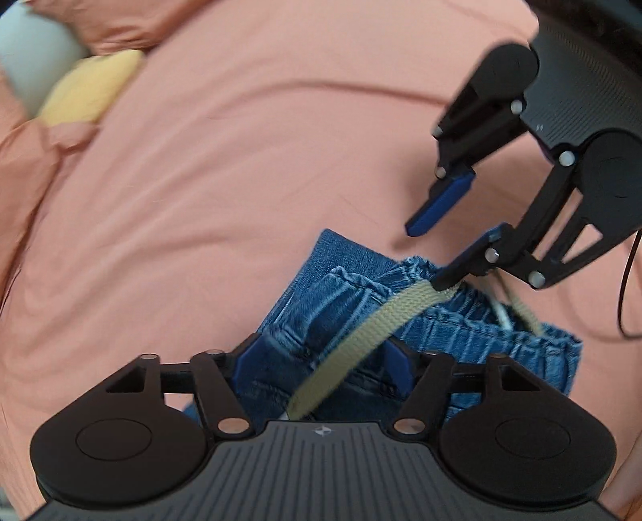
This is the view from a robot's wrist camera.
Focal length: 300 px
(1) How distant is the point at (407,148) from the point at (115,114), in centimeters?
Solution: Approximately 49.4 cm
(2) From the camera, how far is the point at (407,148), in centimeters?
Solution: Approximately 26.8 cm
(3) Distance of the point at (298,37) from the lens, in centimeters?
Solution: Approximately 34.8 cm
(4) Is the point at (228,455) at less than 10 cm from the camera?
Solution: Yep
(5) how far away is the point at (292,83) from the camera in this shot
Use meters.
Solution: Approximately 0.322 m
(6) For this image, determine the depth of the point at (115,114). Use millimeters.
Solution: Approximately 389 mm
